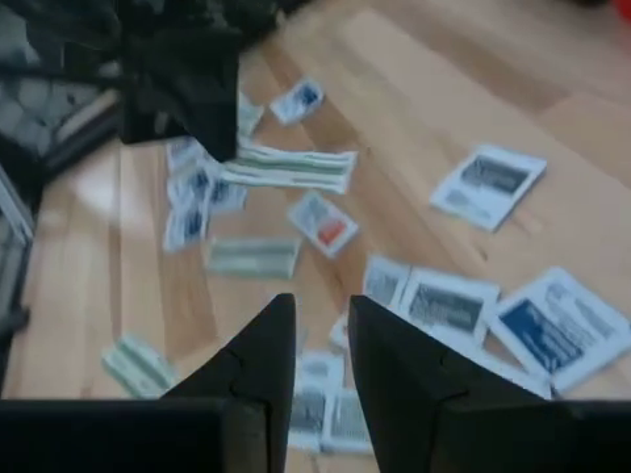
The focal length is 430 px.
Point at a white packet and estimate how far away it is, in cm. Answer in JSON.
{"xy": [565, 334], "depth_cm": 20.6}
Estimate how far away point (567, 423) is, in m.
0.036
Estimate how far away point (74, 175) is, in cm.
60.4
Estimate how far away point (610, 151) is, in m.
0.248
